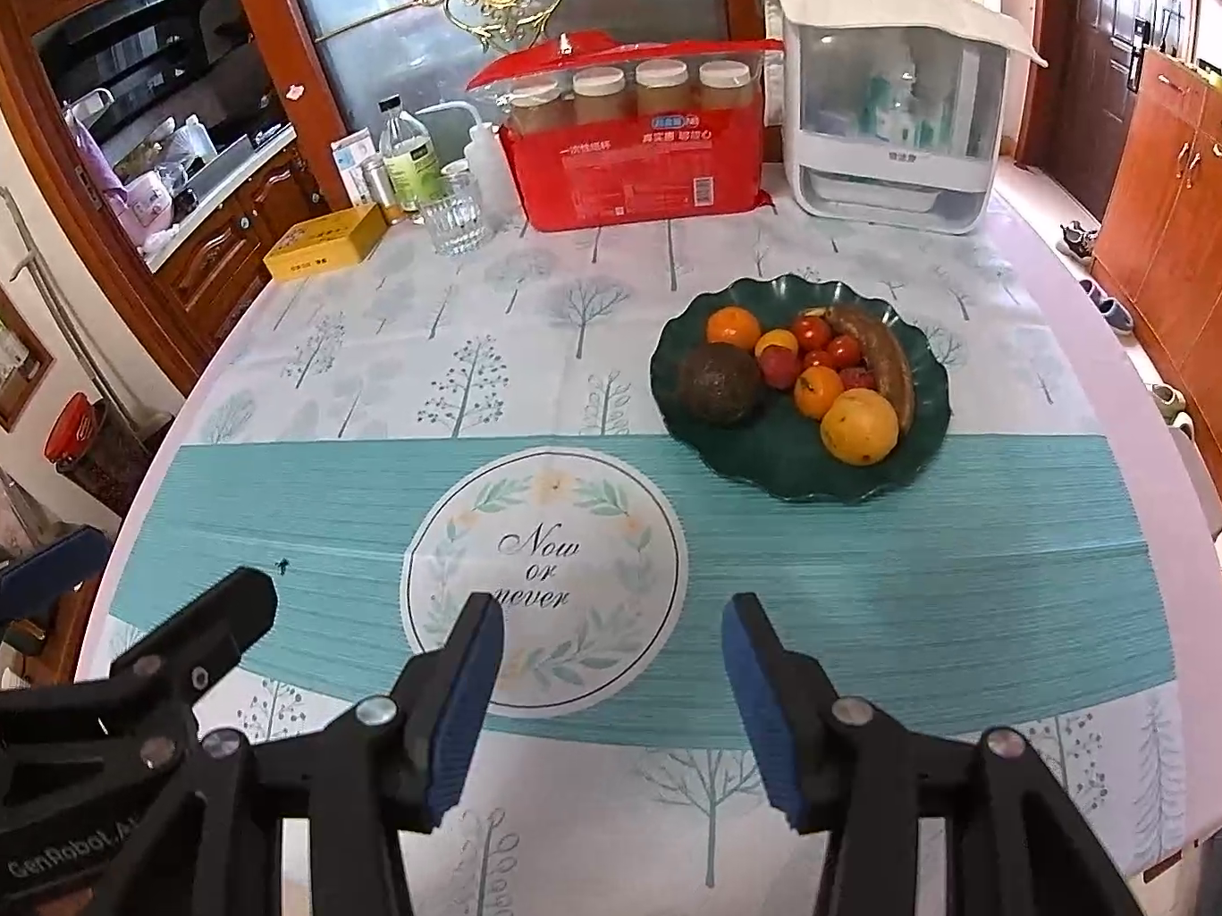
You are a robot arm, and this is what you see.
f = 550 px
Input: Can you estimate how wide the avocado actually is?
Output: 0.062m.
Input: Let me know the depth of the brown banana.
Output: 0.389m.
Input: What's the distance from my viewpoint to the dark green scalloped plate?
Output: 0.376m.
